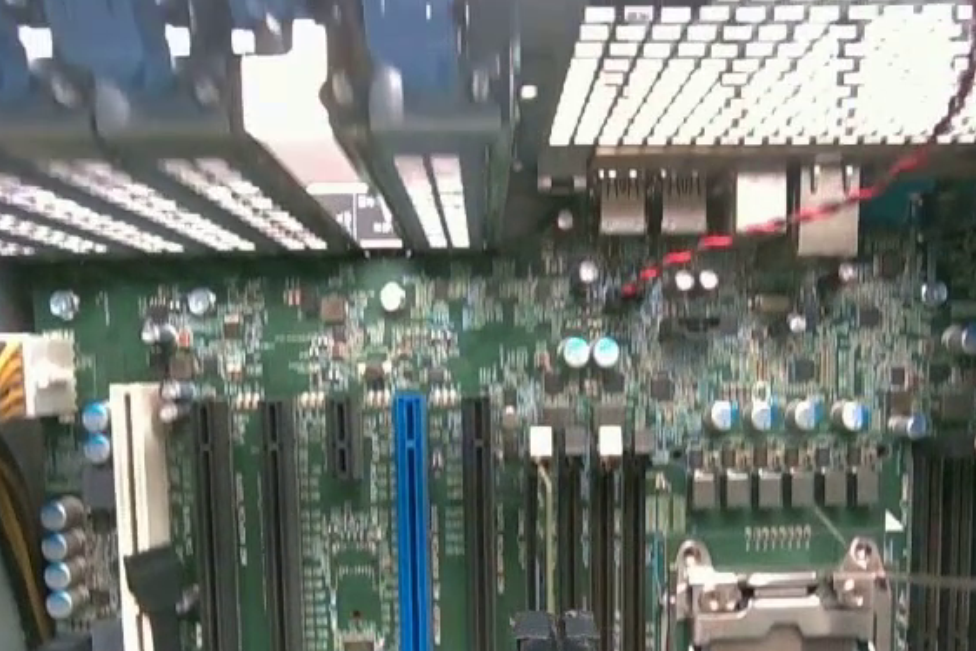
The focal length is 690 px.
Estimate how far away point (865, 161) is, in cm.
18.6
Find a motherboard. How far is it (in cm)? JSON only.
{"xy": [388, 453], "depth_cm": 21.7}
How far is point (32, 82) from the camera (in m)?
0.099
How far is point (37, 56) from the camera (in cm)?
9.7
